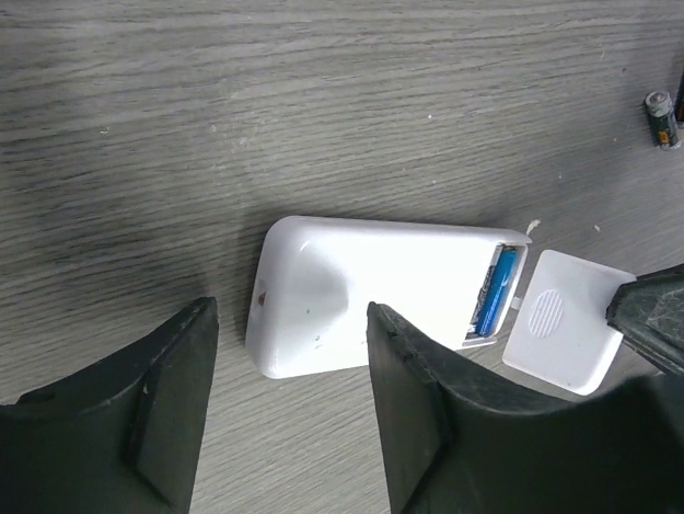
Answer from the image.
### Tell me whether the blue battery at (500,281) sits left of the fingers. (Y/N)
N

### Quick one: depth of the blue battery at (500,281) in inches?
About 8.3 inches from the camera.

